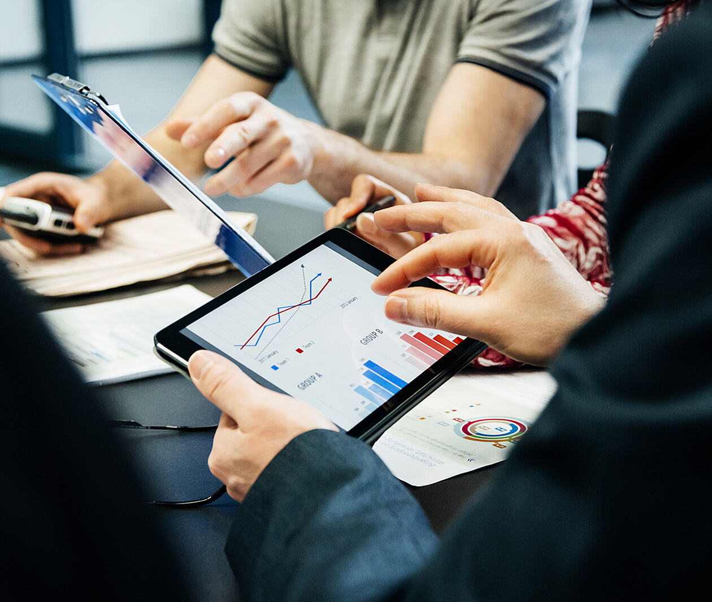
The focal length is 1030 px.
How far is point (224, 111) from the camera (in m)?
1.089
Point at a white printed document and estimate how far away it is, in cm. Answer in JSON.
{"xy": [464, 425], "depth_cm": 85.4}
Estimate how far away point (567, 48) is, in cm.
134.5
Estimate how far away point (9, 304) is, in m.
0.479
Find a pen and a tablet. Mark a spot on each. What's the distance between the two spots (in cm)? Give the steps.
Pen: at (367, 210), depth ≈ 102.9 cm
Tablet: at (325, 336), depth ≈ 81.2 cm
Offset in the image plane ≈ 12.5 cm
Depth offset = 102.9 − 81.2 = 21.7 cm
Distance = √(offset in the image plane² + depth offset²) = √(12.5² + 21.7²) = 25.0 cm
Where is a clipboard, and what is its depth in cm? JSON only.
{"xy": [153, 170], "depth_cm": 91.5}
